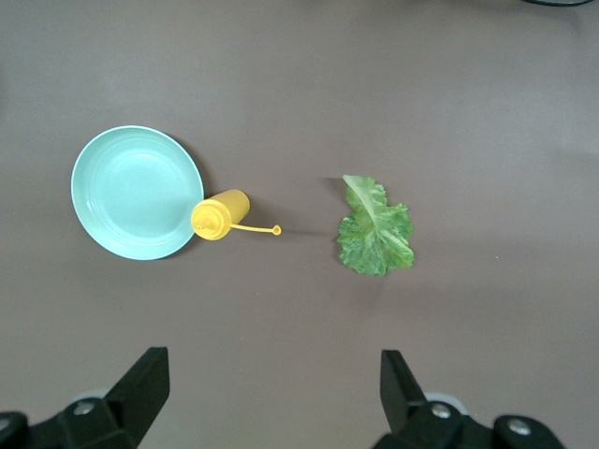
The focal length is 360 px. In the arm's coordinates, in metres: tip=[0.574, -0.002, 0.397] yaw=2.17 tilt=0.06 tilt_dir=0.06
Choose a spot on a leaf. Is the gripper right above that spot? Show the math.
Leaf: at (375, 233)
Spot straight below the gripper: (300, 220)
Error right in the image ≈ 0.111 m
Error up in the image ≈ -0.018 m
Image right, in the arm's axes = (cos(yaw), sin(yaw)) = (cos(2.17), sin(2.17)) = (-0.564, 0.826)
Image up, in the arm's axes = (-sin(yaw), cos(yaw)) = (-0.826, -0.564)
Move = error right · image right + error up · image up = 0.111 · (-0.564, 0.826) + (-0.018) · (-0.826, -0.564) = (-0.048, 0.102) m
Goal = tip + move = (0.574, -0.002) + (-0.048, 0.102) = (0.526, 0.100) m
Length of the move = √((-0.048)² + 0.102²) = 0.113 m
Lined up (within 0.02 m)? 0.113 ≥ 0.02, so no
